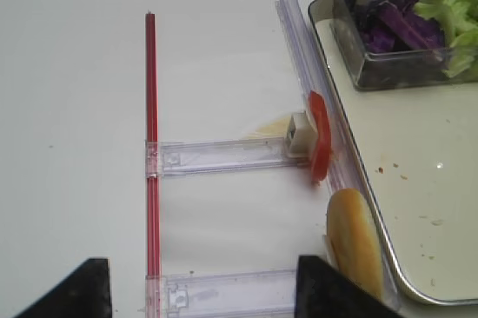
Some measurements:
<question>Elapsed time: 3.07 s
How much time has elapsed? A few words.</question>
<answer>3.07 s elapsed</answer>
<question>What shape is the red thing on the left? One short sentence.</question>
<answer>It is long, thin and straight.</answer>
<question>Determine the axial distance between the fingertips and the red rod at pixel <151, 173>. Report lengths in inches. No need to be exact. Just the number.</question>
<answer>9</answer>
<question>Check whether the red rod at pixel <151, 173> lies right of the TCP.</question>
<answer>no</answer>
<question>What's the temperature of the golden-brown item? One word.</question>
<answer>Unknown</answer>
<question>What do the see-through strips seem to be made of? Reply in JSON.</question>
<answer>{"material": "plastic"}</answer>
